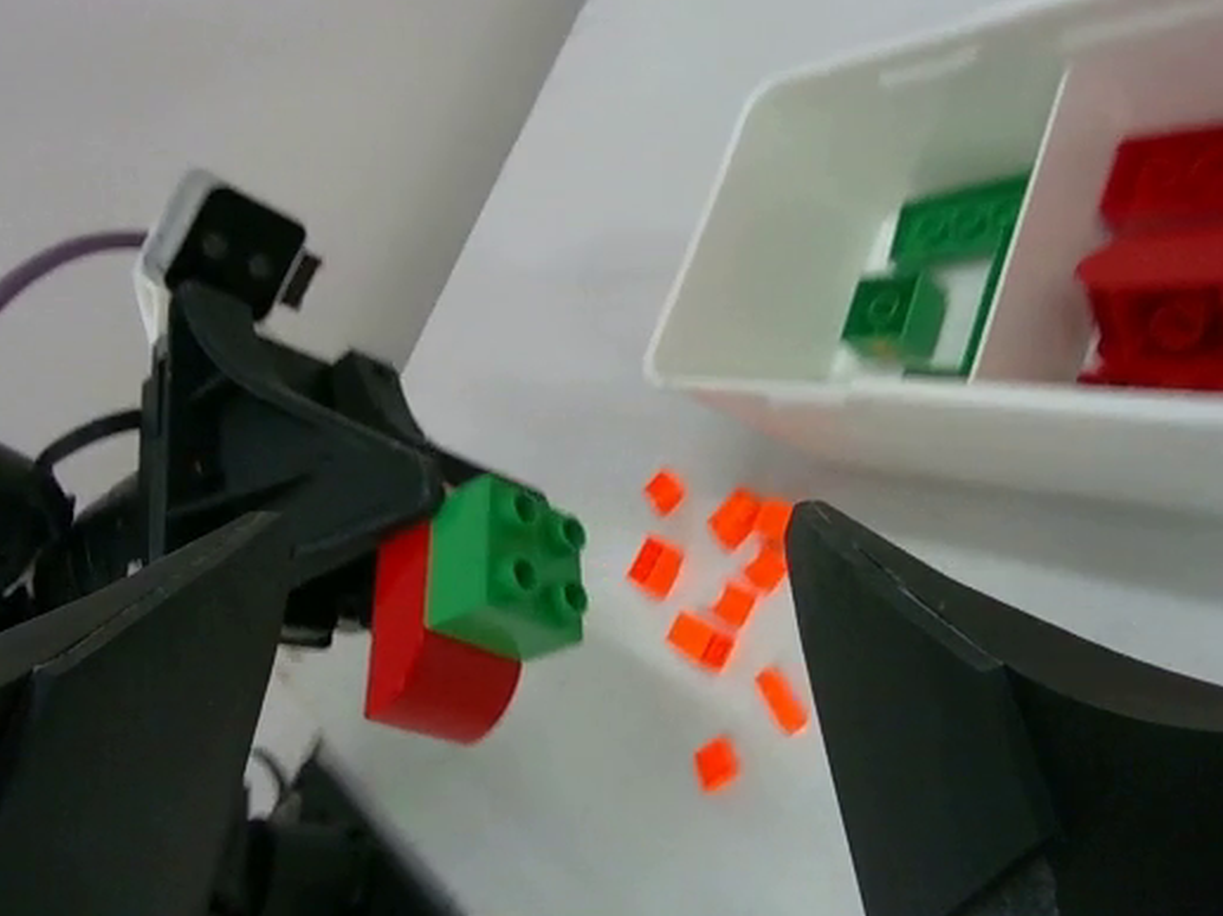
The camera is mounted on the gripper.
> Suppose the orange lego at (784, 704) is rotated so it points at the green brick at (505, 552). Does it then point left or right in the camera's view?
Left.
> Suppose a cable pulls the orange lego at (784, 704) and the green brick at (505, 552) toward the lens at the same speed. Does the green brick at (505, 552) arrive first?
Yes.
> Suppose the green lego at (956, 226) stays put and the green brick at (505, 552) gets nudged toward it. Seen from the camera, does the green brick at (505, 552) slide right or left?
Right.
> In a depth image where larger numbers mean farther from the camera, which would have the larger value, the green lego at (956, 226) or the green brick at (505, 552)?
The green lego.
> If the image were displayed upside down on a monitor, which of the green lego at (956, 226) or the green brick at (505, 552) would a viewer see further up the screen?
The green brick.
